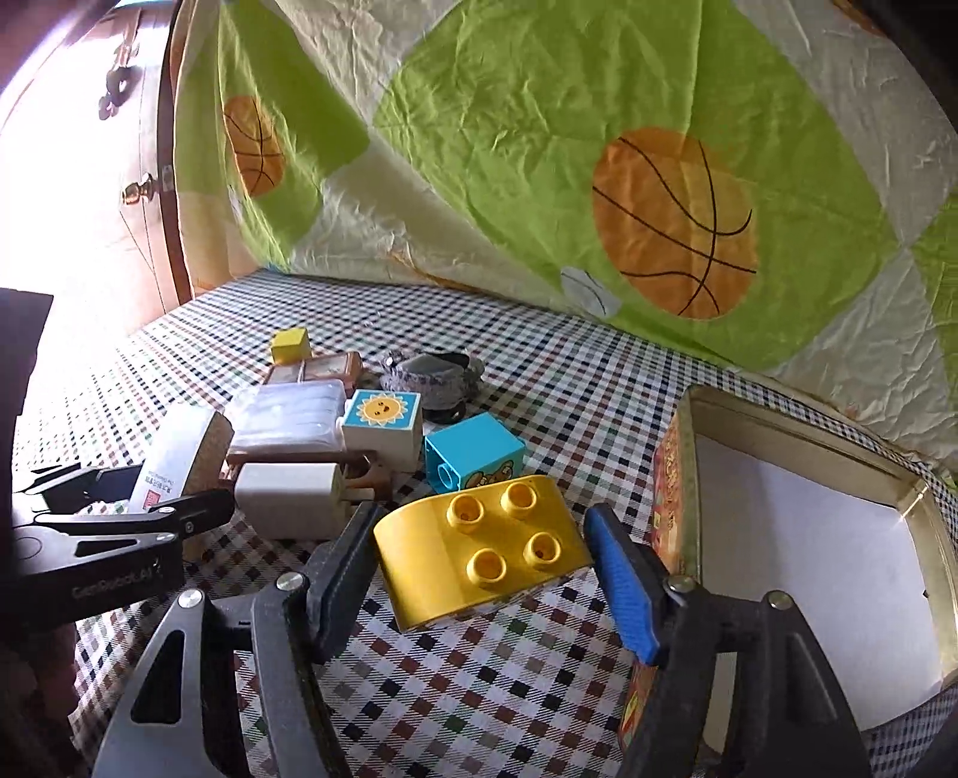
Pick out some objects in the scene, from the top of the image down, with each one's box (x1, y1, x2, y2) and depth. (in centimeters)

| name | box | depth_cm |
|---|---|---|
| small yellow block | [271, 327, 312, 364] | 24.4 |
| brown plastic toy | [263, 351, 363, 397] | 23.6 |
| clear plastic container | [225, 379, 345, 459] | 18.9 |
| white toy block | [341, 389, 423, 473] | 17.9 |
| blue toy brick | [424, 413, 525, 493] | 17.0 |
| brown plastic toy | [221, 451, 393, 502] | 17.9 |

